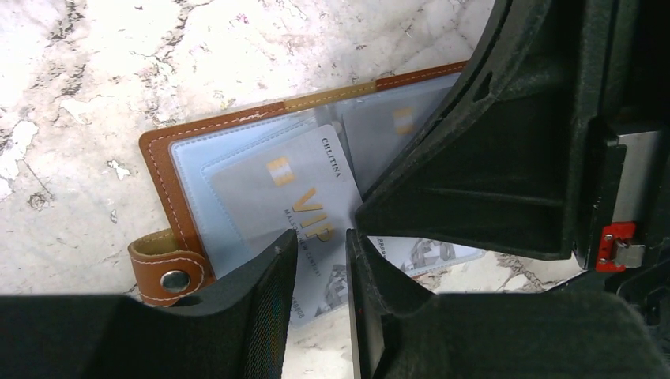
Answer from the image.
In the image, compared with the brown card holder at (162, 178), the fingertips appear lower.
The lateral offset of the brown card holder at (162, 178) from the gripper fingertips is 6.4 centimetres to the left.
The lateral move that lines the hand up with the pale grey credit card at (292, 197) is 1.2 centimetres to the left.
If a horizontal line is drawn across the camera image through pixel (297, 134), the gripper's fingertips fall below it.
